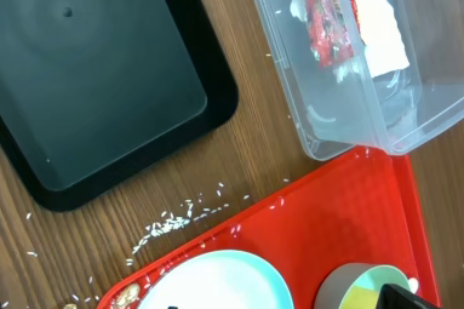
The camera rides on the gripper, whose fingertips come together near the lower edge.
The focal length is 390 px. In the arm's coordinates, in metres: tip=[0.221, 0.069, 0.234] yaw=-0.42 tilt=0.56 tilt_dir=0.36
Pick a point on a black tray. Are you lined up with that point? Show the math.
Black tray: pixel (72, 29)
Going straight down, the gripper lands at: (60, 184)
Error right in the image ≈ 0.010 m
Error up in the image ≈ 0.125 m
Image right, in the arm's axes = (cos(yaw), sin(yaw)) = (cos(-0.42), sin(-0.42)) = (0.913, -0.408)
Image up, in the arm's axes = (-sin(yaw), cos(yaw)) = (0.408, 0.913)
Move = error right · image right + error up · image up = 0.010 · (0.913, -0.408) + 0.125 · (0.408, 0.913) = (0.060, 0.110) m
Target = tip + move = (0.221, 0.069) + (0.060, 0.110) = (0.281, 0.179) m
Length of the move = √(0.060² + 0.110²) = 0.125 m
Lined up (within 0.02 m)? 0.125 ≥ 0.02, so no
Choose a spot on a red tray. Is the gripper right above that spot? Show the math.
Red tray: pixel (341, 218)
Going straight down, the gripper lands at: (60, 184)
Error right in the image ≈ 0.307 m
Error up in the image ≈ -0.051 m
Image right, in the arm's axes = (cos(yaw), sin(yaw)) = (cos(-0.42), sin(-0.42)) = (0.913, -0.408)
Image up, in the arm's axes = (-sin(yaw), cos(yaw)) = (0.408, 0.913)
Move = error right · image right + error up · image up = 0.307 · (0.913, -0.408) + (-0.051) · (0.408, 0.913) = (0.259, -0.172) m
Target = tip + move = (0.221, 0.069) + (0.259, -0.172) = (0.480, -0.103) m
Length of the move = √(0.259² + (-0.172)²) = 0.311 m
Lined up (within 0.02 m)? 0.311 ≥ 0.02, so no
